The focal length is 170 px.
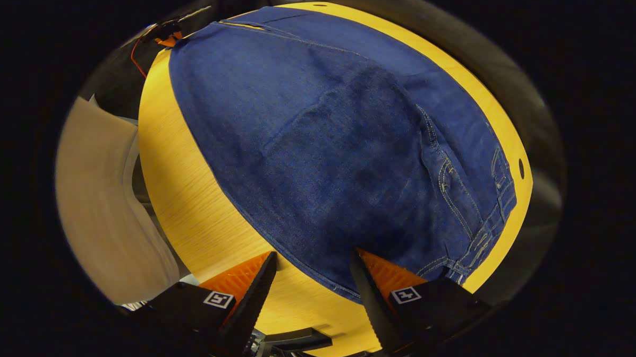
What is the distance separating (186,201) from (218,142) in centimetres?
7.6

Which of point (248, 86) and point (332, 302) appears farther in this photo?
point (248, 86)

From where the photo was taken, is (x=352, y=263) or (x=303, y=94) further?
(x=303, y=94)

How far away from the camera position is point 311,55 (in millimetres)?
158

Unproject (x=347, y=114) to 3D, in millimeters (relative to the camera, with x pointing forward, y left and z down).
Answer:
(146, -27, -67)

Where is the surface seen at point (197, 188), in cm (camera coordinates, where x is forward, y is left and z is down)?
(13.6, 11.6, 1.0)

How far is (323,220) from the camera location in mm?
133

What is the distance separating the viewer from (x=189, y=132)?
0.141 m

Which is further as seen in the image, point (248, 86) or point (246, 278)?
point (248, 86)

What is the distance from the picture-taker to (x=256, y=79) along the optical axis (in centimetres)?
15.1

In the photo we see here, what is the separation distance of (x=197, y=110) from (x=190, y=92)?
4.8 centimetres

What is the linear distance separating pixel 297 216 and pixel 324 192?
3.1 cm

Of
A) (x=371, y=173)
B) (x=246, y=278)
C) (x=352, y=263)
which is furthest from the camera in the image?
(x=371, y=173)

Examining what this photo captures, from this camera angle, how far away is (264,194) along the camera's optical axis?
13.5cm

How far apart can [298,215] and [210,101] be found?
170mm

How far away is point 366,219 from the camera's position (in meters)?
0.133

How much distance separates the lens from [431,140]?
0.146 metres

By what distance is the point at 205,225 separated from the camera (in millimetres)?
132

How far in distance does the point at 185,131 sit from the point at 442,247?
30.5cm

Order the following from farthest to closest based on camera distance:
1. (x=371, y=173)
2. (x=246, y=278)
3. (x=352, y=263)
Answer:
(x=371, y=173), (x=352, y=263), (x=246, y=278)

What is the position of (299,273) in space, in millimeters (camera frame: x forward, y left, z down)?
(129, 15, 95)

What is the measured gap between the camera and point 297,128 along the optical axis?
0.143 metres

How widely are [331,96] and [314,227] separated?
136 millimetres
